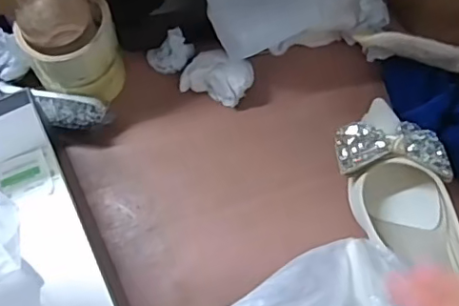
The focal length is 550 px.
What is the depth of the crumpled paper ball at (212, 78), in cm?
53.8
